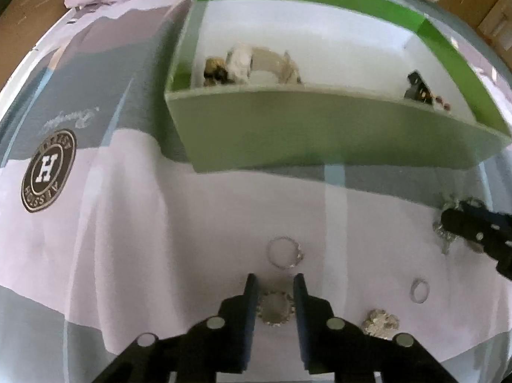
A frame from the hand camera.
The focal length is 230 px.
I'm about to grab the stone. How wide is it? [millimeters] A rough figure will do.
~20 mm
Guess how far the bedsheet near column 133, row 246 is from the lens. [millimeters] A rough figure will do.
~106 mm
the depth at the stone? [millimeters] A rough figure will do.
~134 mm
